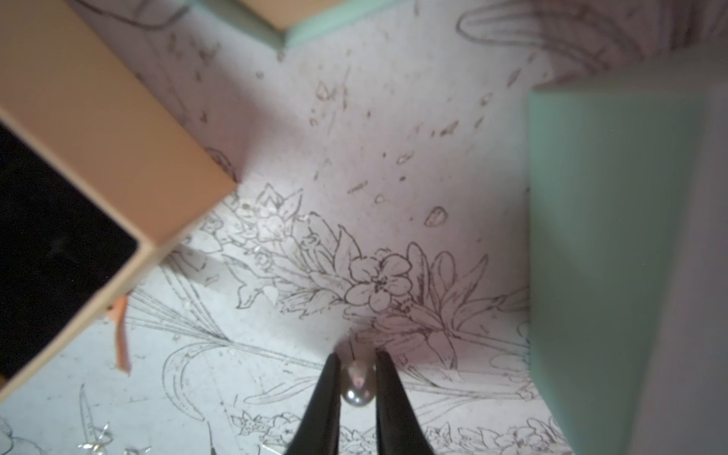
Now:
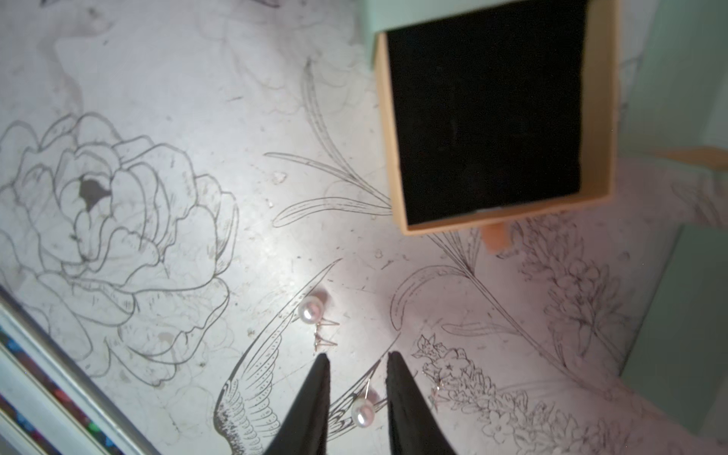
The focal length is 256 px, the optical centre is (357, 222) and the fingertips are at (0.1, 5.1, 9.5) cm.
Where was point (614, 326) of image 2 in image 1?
[482, 316]
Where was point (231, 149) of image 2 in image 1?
out of view
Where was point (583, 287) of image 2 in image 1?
[394, 290]
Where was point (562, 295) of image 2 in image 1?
[367, 312]
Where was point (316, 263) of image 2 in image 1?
[68, 397]
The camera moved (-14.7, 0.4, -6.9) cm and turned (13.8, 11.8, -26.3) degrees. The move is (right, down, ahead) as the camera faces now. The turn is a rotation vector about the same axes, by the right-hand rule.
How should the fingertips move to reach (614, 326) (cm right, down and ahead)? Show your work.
Match in image 1: (482, 316)
Lens distortion: small
Without the rotation = (482, 316) rotated by (-13.8, -11.8, 26.3) degrees = (365, 424)
Disparity in x = 365 - 614 = -249 px
Pixels from centre = 365 - 357 = 8 px
Depth = (focal length * move right - pixels from centre * move ahead) / disparity = (256 * (-14.7) - 8 * (-6.9)) / (-249) = (-3763.2 - (-55.2)) / (-249) = -3708 / (-249) = 14.9 cm
Right of the camera ~ 15.0 cm
Down from the camera ~ 5.7 cm
From the fingertips = (right, down, depth) - fingertips = (15.0, 5.7, 14.9) - (0.1, 5.1, 9.5) = (14.9, 0.6, 5.4) cm
Is that point where the fingertips would close? no
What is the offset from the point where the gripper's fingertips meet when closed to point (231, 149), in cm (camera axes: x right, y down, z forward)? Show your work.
Match in image 1: out of view, so can't triangulate
Estimated depth ~ 12.9 cm
Right of the camera ~ -6.3 cm
Down from the camera ~ -3.4 cm
From the fingertips = (right, down, depth) - fingertips = (-6.3, -3.4, 12.9) - (0.1, 5.1, 9.5) = (-6.4, -8.5, 3.4) cm
Is that point where the fingertips would close? no
